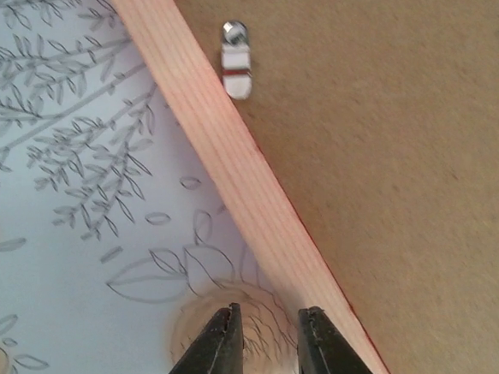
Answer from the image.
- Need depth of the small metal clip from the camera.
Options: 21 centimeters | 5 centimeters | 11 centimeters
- 11 centimeters
